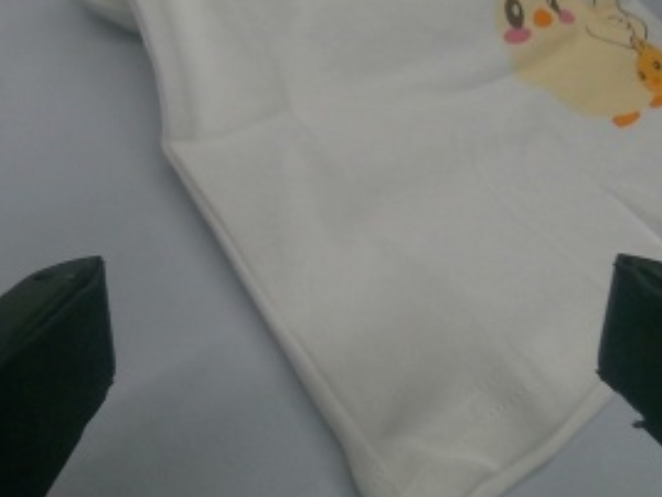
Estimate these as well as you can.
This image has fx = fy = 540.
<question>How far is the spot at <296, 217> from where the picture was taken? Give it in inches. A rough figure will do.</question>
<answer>Close to 6 in.</answer>
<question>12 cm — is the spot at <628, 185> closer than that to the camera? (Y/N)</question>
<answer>N</answer>
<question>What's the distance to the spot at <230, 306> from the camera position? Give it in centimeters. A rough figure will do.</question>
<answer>Estimated at 14 cm.</answer>
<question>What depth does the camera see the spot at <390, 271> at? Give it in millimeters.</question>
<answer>Maybe 155 mm.</answer>
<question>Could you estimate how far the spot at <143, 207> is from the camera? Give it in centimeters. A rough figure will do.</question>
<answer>The spot at <143, 207> sits about 15 cm away.</answer>
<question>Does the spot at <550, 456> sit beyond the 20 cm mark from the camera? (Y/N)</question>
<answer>N</answer>
